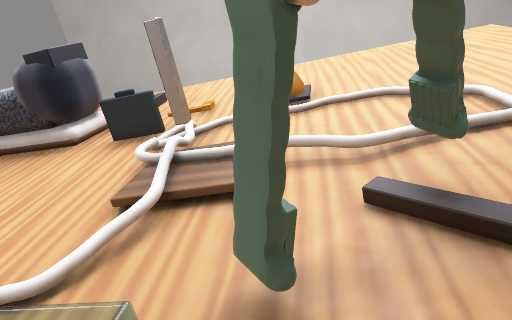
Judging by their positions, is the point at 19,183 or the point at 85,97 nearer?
the point at 19,183

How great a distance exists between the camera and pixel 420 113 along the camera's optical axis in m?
0.224

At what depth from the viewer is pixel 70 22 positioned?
317.6cm

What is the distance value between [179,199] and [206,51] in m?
2.962

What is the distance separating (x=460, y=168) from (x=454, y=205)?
6.9 centimetres

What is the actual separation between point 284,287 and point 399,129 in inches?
7.41

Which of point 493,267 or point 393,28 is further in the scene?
point 393,28

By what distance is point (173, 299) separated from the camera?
0.189 meters

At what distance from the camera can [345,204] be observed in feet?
0.777

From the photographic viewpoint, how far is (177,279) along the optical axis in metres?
0.204

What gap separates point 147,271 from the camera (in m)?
0.217

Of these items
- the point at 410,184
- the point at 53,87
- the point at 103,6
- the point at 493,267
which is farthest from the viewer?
the point at 103,6

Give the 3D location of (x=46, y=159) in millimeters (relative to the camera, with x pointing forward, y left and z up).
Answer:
(529, 297, 1)

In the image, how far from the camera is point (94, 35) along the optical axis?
3188mm

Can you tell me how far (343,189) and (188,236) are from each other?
10.9 cm

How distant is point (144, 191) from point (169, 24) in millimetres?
3041

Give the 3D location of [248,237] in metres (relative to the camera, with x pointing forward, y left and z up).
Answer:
(0.156, 0.003, -0.032)

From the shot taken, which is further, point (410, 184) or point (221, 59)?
point (221, 59)

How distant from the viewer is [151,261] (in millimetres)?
226

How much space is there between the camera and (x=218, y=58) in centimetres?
309.8

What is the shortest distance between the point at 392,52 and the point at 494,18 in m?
2.581

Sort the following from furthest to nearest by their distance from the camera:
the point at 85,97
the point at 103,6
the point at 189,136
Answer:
1. the point at 103,6
2. the point at 85,97
3. the point at 189,136

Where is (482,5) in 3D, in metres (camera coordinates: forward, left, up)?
(2.655, -1.611, 1.099)
